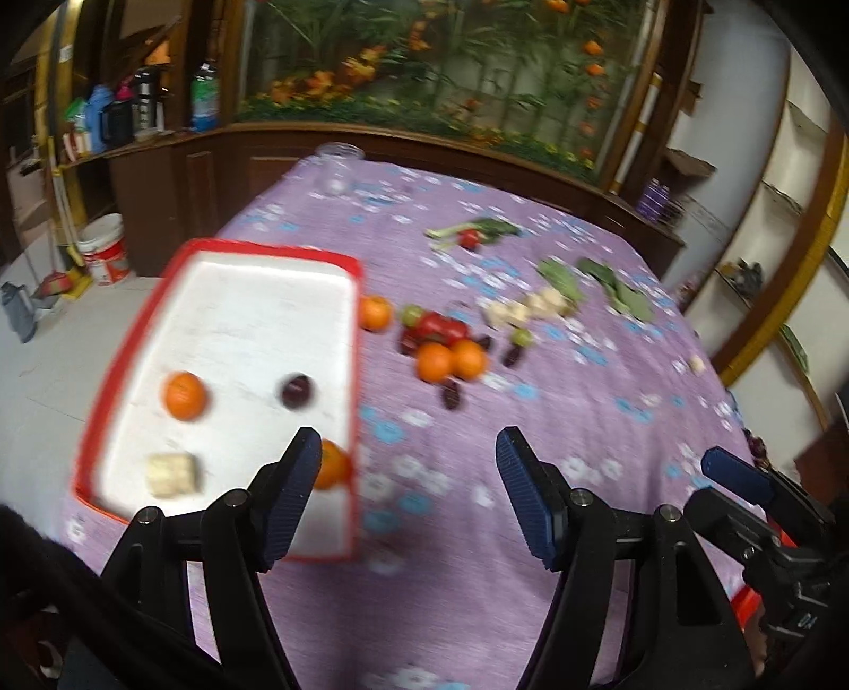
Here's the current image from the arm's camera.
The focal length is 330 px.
After exchanging the two side halves of this picture, would the left half contain the dark plum seen at x=296, y=391?
Answer: no
To move the pale block seen at x=171, y=475 farther from the frame's centre, would a right or left pan of the camera help?
Answer: right
If x were measured rightward from the left edge, which of the dark plum seen at x=296, y=391 and the image centre would have the higher x, the centre or the object?
Answer: the centre
